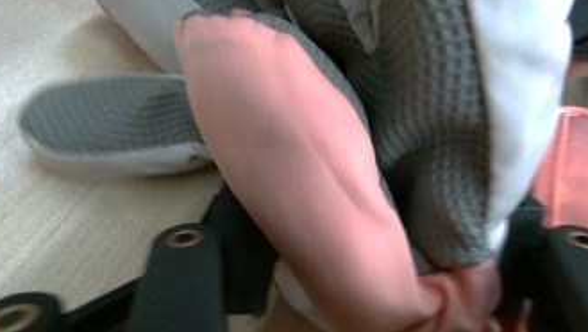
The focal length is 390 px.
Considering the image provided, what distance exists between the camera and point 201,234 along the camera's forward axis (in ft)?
0.22

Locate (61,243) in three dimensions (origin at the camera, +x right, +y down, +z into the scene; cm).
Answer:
(-5.0, 1.7, 8.9)

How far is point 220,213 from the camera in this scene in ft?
0.24

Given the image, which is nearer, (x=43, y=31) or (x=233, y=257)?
(x=233, y=257)

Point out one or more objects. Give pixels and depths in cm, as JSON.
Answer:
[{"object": "glove", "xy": [304, 168], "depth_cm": 5.5}]

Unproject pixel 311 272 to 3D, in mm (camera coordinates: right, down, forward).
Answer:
(3, 17, 61)

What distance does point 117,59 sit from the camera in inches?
4.21

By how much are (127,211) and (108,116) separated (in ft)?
0.07

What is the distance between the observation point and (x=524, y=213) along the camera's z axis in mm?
64

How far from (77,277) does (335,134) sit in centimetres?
6.9

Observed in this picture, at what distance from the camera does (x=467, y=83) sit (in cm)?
5.5

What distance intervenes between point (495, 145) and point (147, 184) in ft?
0.27

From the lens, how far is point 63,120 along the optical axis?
0.09 meters

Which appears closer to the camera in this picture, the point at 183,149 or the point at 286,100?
the point at 286,100

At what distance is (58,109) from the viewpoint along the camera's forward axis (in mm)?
92

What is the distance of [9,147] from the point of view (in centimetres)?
9.0
